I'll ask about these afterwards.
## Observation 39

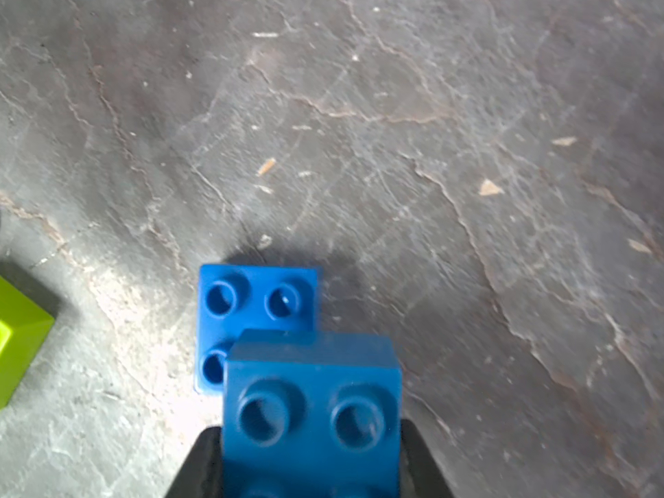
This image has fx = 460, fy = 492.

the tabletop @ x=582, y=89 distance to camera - 13.4 centimeters
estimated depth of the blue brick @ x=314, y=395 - 8.4 centimeters
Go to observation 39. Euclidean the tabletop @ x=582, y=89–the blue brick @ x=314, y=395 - 11.2 centimeters
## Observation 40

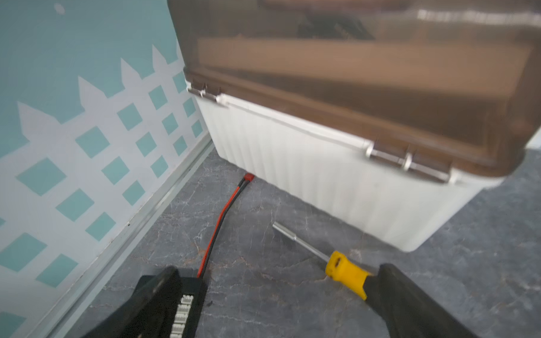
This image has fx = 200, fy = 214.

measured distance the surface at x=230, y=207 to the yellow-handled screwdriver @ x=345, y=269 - 16.2 centimeters
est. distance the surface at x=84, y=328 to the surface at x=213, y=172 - 21.2 centimeters
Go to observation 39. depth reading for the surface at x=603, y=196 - 13.5 centimeters
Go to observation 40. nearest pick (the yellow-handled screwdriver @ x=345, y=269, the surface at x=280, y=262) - The yellow-handled screwdriver @ x=345, y=269
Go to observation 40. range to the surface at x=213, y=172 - 33.3 centimeters
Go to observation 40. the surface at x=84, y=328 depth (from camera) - 20.6 centimeters
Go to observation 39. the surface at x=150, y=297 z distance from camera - 14.3 centimeters
